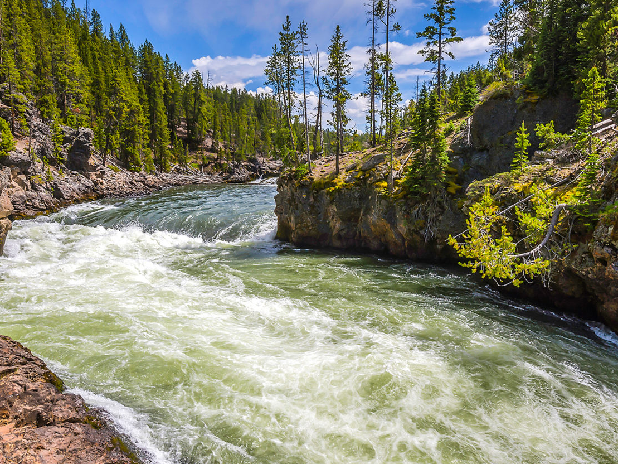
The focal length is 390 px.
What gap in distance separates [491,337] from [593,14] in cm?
2038

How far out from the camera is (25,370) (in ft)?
24.5

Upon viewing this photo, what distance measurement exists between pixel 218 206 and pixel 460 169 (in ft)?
82.1

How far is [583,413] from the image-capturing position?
8.12 m

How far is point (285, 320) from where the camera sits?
13345 mm

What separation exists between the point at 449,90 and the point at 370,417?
5807 centimetres

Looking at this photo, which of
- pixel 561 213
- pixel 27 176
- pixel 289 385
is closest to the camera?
pixel 289 385

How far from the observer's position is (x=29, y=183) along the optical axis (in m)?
36.6

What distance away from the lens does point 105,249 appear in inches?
897

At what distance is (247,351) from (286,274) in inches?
350

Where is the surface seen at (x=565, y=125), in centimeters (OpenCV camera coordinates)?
(1540, -617, 2351)

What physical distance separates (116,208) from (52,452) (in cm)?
3642

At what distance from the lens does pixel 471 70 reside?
71356 millimetres

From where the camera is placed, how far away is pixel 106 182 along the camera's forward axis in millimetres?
51122

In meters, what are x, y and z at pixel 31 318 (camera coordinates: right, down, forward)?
(-8.98, 2.91, 12.80)

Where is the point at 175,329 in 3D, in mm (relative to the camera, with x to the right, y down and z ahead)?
(-4203, 3197, 12325)

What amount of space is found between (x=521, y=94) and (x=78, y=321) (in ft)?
86.1

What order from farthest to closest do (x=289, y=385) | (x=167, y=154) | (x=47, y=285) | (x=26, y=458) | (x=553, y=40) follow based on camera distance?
1. (x=167, y=154)
2. (x=553, y=40)
3. (x=47, y=285)
4. (x=289, y=385)
5. (x=26, y=458)

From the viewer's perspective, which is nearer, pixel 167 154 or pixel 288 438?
pixel 288 438

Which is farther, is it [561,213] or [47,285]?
[47,285]

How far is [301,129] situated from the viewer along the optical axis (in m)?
81.7

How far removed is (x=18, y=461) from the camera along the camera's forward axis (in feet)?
17.8

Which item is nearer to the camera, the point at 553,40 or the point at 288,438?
the point at 288,438
